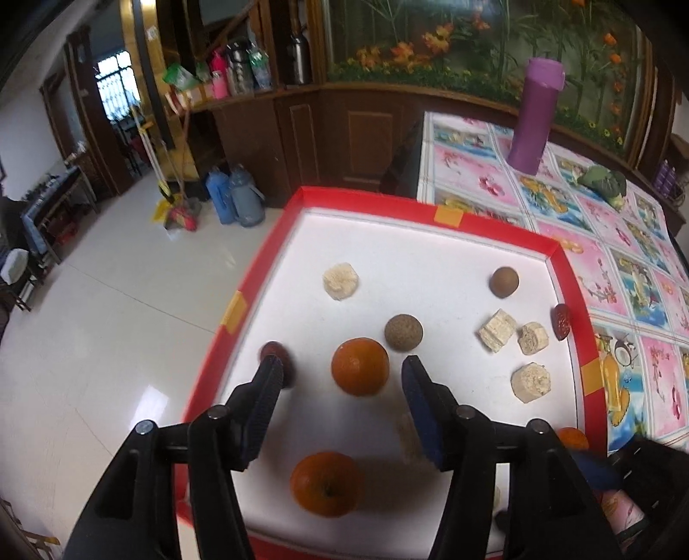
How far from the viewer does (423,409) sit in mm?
84

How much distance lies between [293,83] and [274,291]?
147.0cm

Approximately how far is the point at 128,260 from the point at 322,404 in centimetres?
203.1

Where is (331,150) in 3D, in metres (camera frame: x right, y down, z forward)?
(-0.055, -0.777, 1.319)

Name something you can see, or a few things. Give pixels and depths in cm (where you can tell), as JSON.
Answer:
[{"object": "purple bottle", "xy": [536, 116], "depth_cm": 26.4}, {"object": "orange", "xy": [360, 366], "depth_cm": 12.9}, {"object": "red-rimmed white tray", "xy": [431, 211], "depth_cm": 21.6}, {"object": "tiled floor", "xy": [108, 323]}, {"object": "floral tablecloth", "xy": [625, 266]}]

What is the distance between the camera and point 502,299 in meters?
0.184

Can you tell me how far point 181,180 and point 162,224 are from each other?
15.69 inches

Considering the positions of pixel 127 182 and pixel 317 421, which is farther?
pixel 127 182

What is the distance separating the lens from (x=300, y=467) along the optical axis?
0.326 feet

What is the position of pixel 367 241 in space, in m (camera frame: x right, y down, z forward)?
(0.021, -0.041, 0.219)

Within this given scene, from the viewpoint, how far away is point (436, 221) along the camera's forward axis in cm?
22.0

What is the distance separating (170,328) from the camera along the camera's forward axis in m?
1.100

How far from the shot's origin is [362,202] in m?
0.226

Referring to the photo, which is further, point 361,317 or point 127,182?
point 127,182

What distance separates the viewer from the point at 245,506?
0.103 m

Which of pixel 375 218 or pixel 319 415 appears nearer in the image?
pixel 319 415

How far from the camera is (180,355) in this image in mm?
1014

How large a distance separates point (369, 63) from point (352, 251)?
50.56 inches
